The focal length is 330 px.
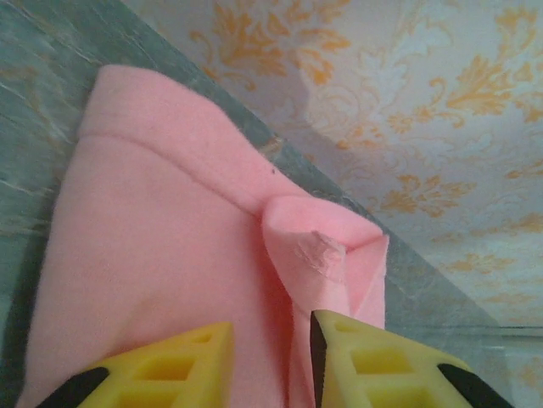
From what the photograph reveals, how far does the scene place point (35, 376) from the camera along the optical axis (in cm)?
6.8

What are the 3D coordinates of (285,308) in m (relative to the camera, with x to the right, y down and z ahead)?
(0.007, 0.038, 0.123)

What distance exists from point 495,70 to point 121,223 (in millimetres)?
138

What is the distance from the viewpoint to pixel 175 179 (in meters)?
0.107

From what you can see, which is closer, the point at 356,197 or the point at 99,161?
the point at 99,161

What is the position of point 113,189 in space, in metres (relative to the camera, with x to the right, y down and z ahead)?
(-0.041, -0.004, 0.089)

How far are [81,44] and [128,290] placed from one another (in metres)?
0.072

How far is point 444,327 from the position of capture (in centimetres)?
29.7

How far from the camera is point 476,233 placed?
0.242 m

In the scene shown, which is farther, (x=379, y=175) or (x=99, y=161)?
(x=379, y=175)

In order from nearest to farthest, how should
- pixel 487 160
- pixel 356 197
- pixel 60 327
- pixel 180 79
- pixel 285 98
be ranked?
pixel 60 327 → pixel 180 79 → pixel 285 98 → pixel 487 160 → pixel 356 197

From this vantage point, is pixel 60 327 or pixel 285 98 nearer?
pixel 60 327

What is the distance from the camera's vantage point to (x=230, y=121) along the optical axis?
0.135m

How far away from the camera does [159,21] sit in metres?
0.117

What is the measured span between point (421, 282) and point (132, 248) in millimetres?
254

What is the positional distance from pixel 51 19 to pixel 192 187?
6.0 cm

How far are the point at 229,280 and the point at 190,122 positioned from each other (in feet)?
0.183

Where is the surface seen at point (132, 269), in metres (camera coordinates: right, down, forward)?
(-0.035, 0.017, 0.087)

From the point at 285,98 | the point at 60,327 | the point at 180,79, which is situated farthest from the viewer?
the point at 285,98

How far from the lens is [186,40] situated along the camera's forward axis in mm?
123

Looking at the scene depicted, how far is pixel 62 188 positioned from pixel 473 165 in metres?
0.183

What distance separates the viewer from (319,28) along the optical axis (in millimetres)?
114

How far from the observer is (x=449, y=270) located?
318mm
